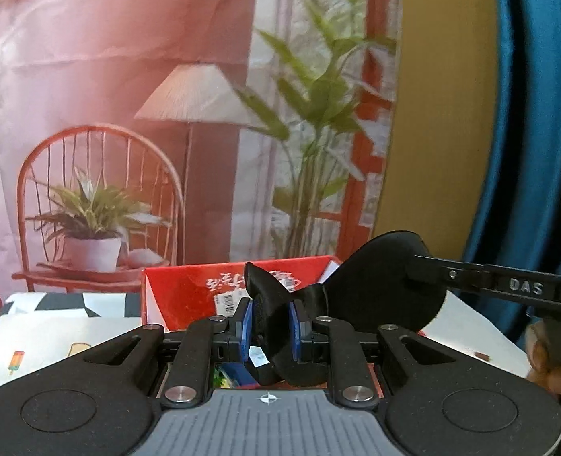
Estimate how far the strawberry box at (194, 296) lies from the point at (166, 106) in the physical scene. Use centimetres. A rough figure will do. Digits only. 38
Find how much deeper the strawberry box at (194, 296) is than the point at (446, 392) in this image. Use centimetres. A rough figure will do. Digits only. 37
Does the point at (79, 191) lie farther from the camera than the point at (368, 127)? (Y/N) N
